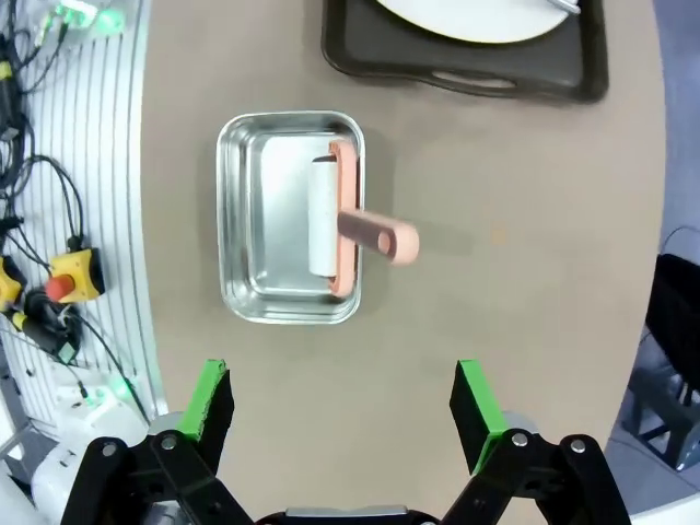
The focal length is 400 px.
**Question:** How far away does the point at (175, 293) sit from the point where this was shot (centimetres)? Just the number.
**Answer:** 41.1

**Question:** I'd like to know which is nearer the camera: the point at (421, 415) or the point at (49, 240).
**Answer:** point at (421, 415)

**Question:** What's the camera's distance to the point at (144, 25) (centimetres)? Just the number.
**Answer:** 47.2

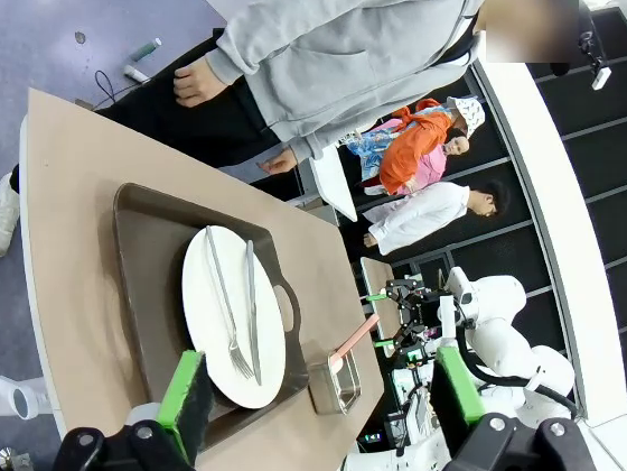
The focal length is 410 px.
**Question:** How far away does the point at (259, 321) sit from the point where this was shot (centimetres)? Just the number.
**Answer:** 60.1

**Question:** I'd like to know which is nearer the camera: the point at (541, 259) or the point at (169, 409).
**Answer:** point at (169, 409)

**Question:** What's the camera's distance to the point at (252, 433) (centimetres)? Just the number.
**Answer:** 50.6

